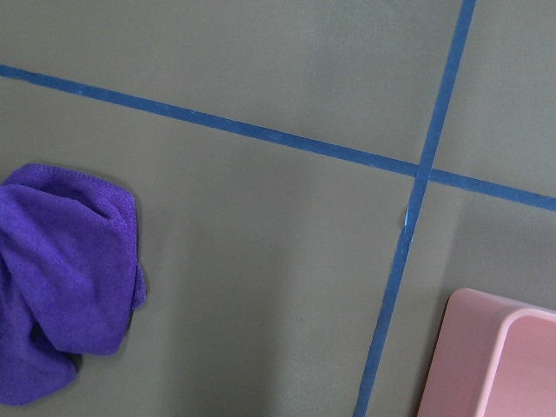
(1) what is distance of pixel x=337, y=95 to the camera
Solution: About 319mm
(2) what is distance of pixel x=383, y=223 to the camera
Solution: About 318mm
(3) what is distance of pixel x=362, y=395 to the camera
Solution: About 322mm
(4) what is distance of pixel x=206, y=209 to the camera
Solution: About 329mm
